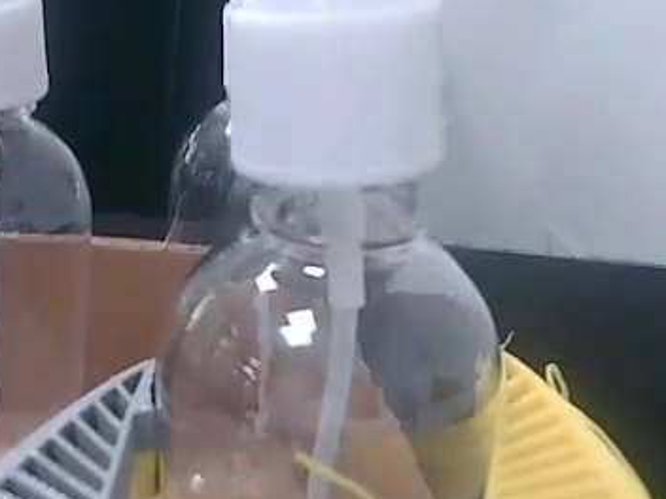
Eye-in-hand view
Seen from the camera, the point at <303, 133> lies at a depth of 86 millimeters.
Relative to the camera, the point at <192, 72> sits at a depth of 498 millimeters.
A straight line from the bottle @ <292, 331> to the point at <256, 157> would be 21 millimeters long.
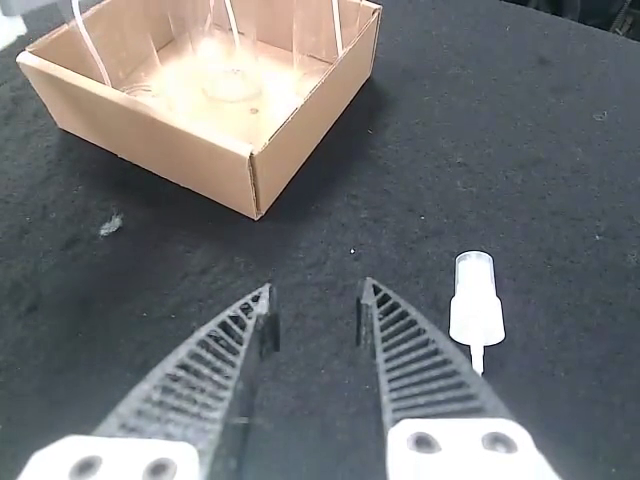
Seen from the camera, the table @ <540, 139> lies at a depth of 288 millimeters.
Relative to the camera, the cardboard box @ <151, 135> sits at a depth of 237 millimeters.
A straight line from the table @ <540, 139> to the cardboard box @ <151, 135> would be 234 millimeters long.
